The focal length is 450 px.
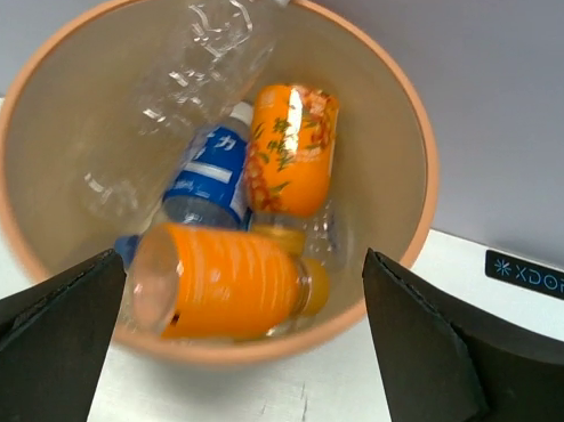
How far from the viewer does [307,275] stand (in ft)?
0.93

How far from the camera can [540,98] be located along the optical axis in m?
0.33

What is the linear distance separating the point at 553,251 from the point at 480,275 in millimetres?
83

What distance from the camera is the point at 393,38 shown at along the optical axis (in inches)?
12.49

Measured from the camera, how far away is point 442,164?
0.42 m

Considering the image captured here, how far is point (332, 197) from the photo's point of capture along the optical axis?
34.2cm

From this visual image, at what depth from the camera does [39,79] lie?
0.816 ft

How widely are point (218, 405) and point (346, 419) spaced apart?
0.398ft

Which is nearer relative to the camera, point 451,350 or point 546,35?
point 451,350

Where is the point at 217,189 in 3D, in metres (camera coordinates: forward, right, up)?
(0.320, -0.046, 0.015)

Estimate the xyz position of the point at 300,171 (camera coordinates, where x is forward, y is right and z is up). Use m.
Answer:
(0.301, 0.012, 0.026)

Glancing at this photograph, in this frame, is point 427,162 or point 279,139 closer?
point 427,162

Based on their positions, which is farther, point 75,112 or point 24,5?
point 24,5

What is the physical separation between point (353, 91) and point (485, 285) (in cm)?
30.8

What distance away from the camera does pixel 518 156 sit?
0.39m

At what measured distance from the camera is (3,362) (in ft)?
0.26

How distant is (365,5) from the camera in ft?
0.98

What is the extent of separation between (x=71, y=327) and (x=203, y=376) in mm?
339

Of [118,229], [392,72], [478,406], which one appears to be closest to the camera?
[478,406]

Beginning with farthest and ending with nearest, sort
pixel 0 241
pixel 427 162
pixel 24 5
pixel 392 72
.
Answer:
pixel 0 241
pixel 24 5
pixel 392 72
pixel 427 162

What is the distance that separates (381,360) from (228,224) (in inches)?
8.19

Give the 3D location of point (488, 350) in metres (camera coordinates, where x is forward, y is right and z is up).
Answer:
(0.071, 0.032, -0.022)

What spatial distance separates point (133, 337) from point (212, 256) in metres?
0.06
